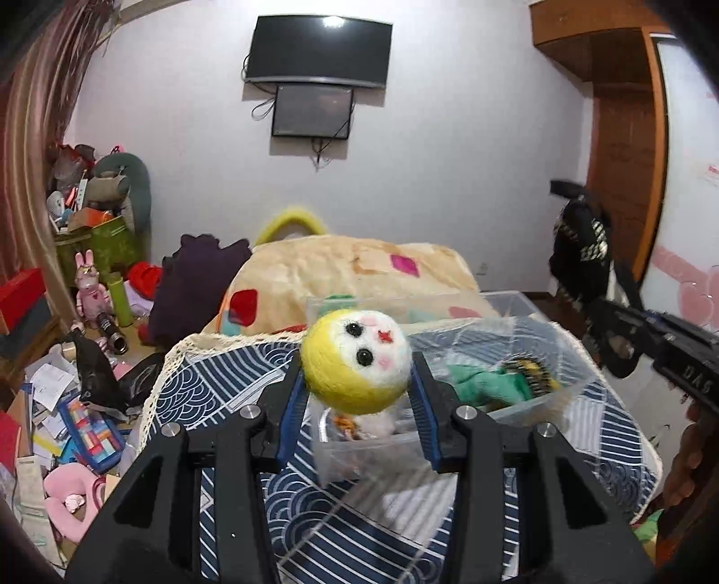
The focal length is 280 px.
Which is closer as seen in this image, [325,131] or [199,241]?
[199,241]

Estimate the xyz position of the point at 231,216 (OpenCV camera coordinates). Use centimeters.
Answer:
(-72.3, -41.4, 139.8)

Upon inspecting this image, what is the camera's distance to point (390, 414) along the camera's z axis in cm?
17.1

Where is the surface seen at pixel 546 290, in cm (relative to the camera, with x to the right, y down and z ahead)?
(168.8, 0.1, 209.8)

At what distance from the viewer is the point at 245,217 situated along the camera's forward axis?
1.418 meters

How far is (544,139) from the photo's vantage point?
1440mm

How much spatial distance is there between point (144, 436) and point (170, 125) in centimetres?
161.6

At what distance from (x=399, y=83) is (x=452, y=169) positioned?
604 mm

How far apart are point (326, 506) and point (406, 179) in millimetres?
1561

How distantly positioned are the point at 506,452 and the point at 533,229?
2191mm

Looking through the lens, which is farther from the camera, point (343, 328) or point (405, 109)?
point (405, 109)

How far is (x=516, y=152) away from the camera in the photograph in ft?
4.826

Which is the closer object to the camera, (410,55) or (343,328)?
(343,328)

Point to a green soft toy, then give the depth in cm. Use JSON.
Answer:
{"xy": [485, 386], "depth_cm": 20.4}

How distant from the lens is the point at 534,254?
1.881 meters

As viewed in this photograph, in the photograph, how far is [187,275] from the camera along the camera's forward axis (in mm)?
600

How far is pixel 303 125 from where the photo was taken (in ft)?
3.877

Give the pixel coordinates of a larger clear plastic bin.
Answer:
(539,354)

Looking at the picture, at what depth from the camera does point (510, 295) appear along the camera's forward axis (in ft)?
1.016

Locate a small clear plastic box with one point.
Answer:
(359, 449)
